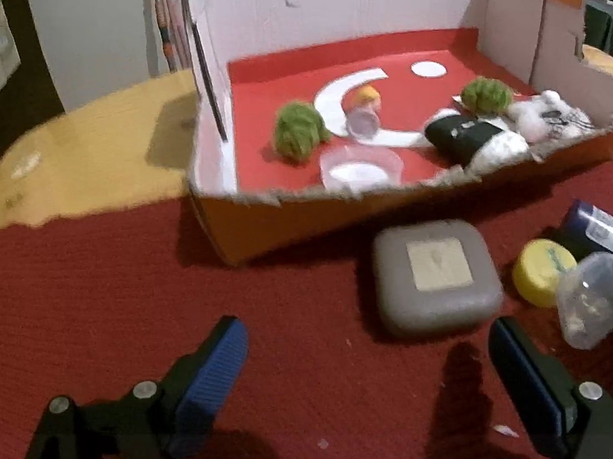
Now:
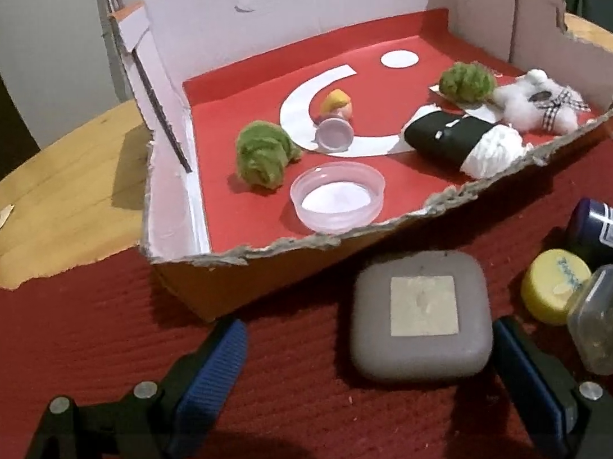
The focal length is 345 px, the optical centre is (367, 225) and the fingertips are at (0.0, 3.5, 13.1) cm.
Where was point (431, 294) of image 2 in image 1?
[443, 253]
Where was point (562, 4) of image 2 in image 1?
[581, 34]
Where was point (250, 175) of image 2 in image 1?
[284, 147]
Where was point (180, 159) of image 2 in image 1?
[218, 127]
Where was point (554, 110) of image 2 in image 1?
[561, 127]
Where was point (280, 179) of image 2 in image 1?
[310, 155]
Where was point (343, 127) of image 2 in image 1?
[371, 117]
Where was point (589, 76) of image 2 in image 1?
[597, 100]
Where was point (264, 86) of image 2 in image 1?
[301, 76]
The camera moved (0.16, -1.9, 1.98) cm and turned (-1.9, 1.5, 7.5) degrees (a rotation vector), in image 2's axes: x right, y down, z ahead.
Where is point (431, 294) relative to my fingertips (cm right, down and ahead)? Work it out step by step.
Match in image 1: (443, 253)
Lens distortion: small
With the camera's turn undone = (443, 253) rotated by (1.9, -1.5, -7.5) degrees = (436, 232)
Parallax in y = 232 - 294 = -62 px
Pixels from centre = 232 - 225 = 7 px
Depth = (focal length * move down - pixels from centre * move ahead) / parallax = (345 * (-1.9) - 7 * 1.98) / (-62) = (-655.5 - 13.86) / (-62) = -669.36 / (-62) = 10.8 cm
Right of the camera = (x - centre x) * depth / focal length = (431 - 367) * 10.8 / 345 = 2.0 cm
Down from the camera = (y - centre y) * depth / focal length = (294 - 225) * 10.8 / 345 = 2.2 cm
From the fingertips = (right, down, depth) - fingertips = (2.0, 2.2, 10.8) - (0.0, 3.5, 13.1) = (2.0, -1.3, -2.3) cm
Is that point where the fingertips would close? no
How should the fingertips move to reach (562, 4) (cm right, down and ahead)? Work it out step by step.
Match in image 1: (581, 34)
Lens distortion: large, but it mostly cancels out here
With the camera's turn undone = (581, 34) rotated by (1.9, -1.5, -7.5) degrees = (545, -4)
Parallax in x = 545 - 562 = -17 px
Pixels from centre = 545 - 367 = 178 px
Depth = (focal length * move right - pixels from centre * move ahead) / parallax = (345 * 0.16 - 178 * 1.98) / (-17) = (55.2 - 352.44) / (-17) = -297.24 / (-17) = 17.5 cm
Right of the camera ≈ 13.6 cm
Down from the camera ≈ -15.5 cm
From the fingertips = (right, down, depth) - fingertips = (13.6, -15.5, 17.5) - (0.0, 3.5, 13.1) = (13.6, -19.0, 4.4) cm
Is that point where the fingertips would close? no
